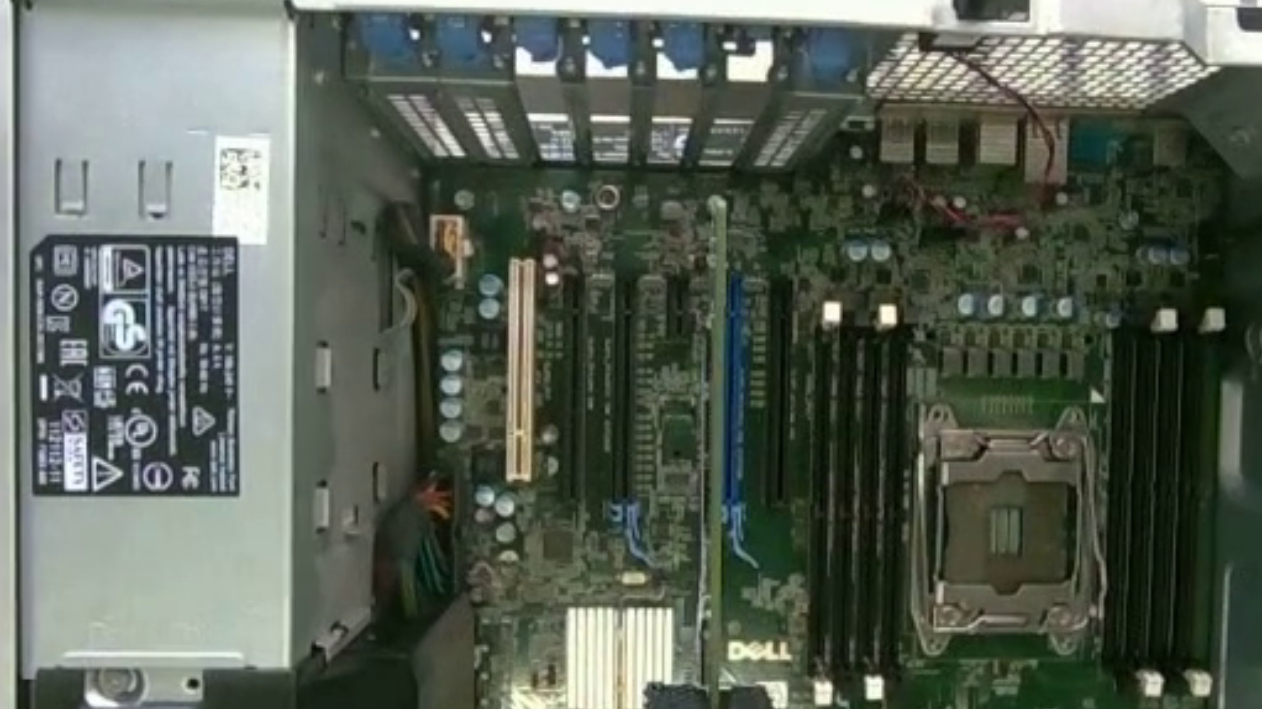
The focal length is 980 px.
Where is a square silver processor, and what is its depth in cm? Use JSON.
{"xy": [1008, 557], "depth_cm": 39.8}
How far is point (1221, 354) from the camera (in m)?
0.403
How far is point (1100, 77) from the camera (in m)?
0.324
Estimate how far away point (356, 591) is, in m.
0.302
